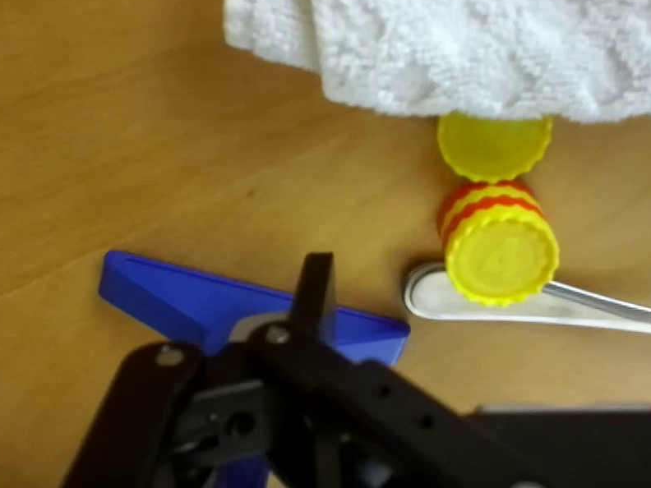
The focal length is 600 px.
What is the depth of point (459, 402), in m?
0.236
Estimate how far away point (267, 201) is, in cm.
18.2
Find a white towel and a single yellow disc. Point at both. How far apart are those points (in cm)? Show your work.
White towel: at (565, 3), depth ≈ 13.6 cm
Single yellow disc: at (494, 142), depth ≈ 16.8 cm
Difference in the image plane ≈ 3.0 cm
Depth difference = 16.8 − 13.6 = 3.2 cm
Total distance = √(difference in the image plane² + depth difference²) = √(3.0² + 3.2²) = 4.4 cm
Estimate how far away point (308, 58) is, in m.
0.137
